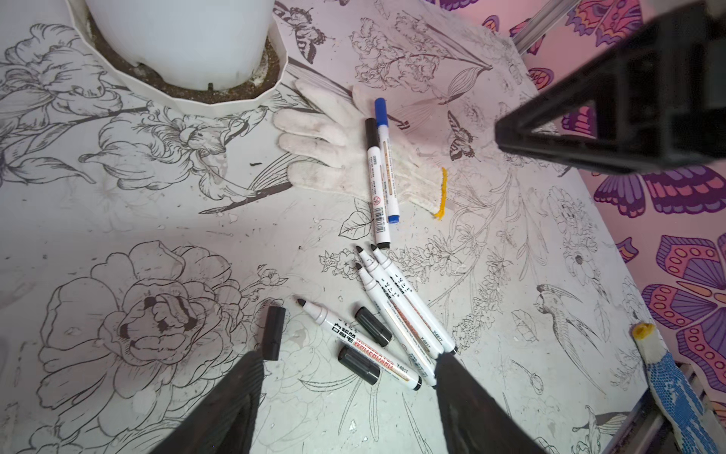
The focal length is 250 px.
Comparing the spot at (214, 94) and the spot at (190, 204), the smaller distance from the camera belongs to the spot at (190, 204).
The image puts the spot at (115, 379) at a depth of 15.0 centimeters.
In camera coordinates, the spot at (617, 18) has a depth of 50.9 centimeters.
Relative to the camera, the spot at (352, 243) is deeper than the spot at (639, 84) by 12.0 centimeters.
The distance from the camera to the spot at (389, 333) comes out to 22.4 centimeters.
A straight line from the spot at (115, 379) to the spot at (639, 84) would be 32.5 centimeters long.
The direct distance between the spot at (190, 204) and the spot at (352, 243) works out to 14.0 centimeters.
